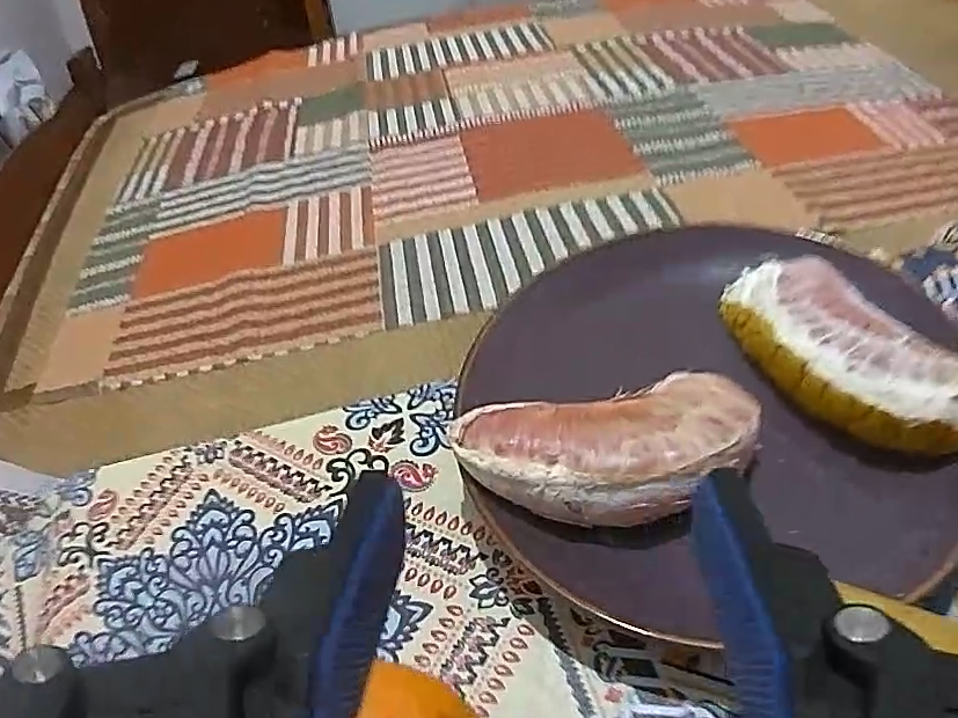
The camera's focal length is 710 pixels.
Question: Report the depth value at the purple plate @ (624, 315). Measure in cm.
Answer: 29.3 centimetres.

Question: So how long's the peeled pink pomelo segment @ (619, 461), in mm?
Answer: 91 millimetres.

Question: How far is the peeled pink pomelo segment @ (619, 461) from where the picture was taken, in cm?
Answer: 21.2 centimetres.

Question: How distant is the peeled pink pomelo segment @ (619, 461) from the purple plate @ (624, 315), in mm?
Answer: 92 millimetres.

